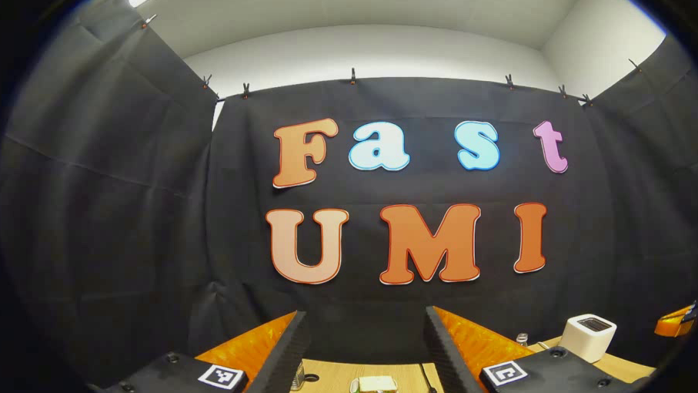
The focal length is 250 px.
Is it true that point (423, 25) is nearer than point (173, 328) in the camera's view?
No

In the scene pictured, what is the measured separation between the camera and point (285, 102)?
3.602 ft

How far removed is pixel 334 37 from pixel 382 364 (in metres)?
2.693

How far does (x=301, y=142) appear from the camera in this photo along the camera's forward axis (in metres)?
1.022

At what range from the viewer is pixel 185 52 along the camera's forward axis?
205.3 centimetres

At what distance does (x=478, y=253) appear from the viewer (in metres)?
0.810

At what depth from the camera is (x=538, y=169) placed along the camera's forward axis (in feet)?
2.722

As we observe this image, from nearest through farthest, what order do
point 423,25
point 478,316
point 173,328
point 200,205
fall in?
point 173,328 < point 478,316 < point 200,205 < point 423,25

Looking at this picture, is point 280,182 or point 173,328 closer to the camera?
point 173,328

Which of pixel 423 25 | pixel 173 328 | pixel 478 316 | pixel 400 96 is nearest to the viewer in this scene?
pixel 173 328

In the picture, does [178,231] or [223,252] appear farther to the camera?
[223,252]

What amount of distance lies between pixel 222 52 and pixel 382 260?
292.8cm

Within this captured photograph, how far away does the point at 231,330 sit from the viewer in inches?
32.62

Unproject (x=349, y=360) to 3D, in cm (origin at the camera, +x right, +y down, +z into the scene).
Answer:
(-0.5, 74.6, 78.6)

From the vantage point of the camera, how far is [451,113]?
37.24 inches

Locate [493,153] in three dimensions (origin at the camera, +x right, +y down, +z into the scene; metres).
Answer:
(0.587, -0.202, 0.866)

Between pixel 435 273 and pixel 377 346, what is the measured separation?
39.9 centimetres

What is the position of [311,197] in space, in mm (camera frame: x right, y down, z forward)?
(-148, 5, 954)

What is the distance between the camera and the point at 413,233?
851 millimetres

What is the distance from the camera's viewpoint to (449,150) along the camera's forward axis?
906mm

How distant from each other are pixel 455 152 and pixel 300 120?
0.689 meters

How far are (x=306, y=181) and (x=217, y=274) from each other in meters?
0.587

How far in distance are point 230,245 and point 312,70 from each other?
63.42 inches
